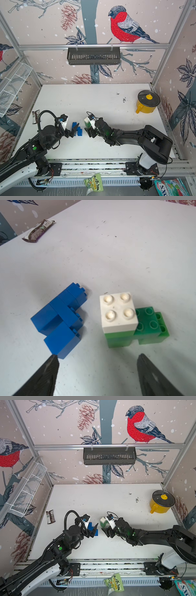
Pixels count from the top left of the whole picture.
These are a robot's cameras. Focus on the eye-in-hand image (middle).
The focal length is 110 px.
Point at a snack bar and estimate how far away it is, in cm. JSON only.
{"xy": [38, 232], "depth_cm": 38.6}
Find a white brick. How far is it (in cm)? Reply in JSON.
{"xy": [118, 312], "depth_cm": 10.3}
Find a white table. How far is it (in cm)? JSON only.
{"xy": [179, 268], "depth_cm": 23.9}
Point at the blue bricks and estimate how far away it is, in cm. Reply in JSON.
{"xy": [60, 318], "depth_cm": 19.2}
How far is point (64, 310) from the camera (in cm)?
18.7
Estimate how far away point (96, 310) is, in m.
0.21
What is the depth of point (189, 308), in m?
0.19
